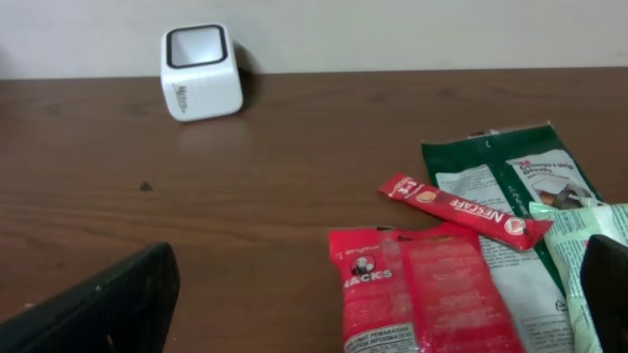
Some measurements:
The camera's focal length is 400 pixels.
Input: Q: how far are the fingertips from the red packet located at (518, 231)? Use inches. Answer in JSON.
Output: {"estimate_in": 8.7}
